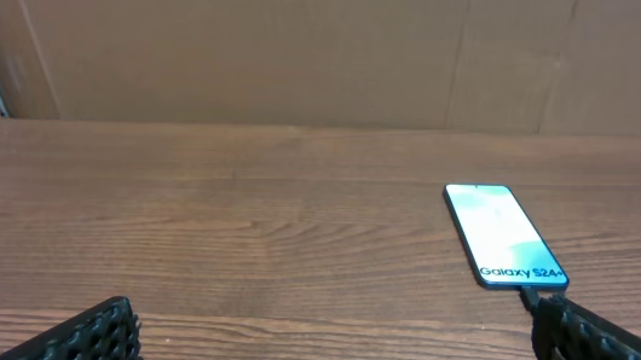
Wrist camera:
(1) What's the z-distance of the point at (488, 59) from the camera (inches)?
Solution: 22.2 in.
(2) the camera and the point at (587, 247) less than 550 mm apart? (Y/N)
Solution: Y
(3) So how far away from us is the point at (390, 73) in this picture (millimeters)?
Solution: The camera is 585 mm from the point at (390, 73).
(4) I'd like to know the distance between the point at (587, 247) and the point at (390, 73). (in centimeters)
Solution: Around 34.6 cm, point to point.
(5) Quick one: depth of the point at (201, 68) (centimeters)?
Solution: 60.4 cm from the camera.
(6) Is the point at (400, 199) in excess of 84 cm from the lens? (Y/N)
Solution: N
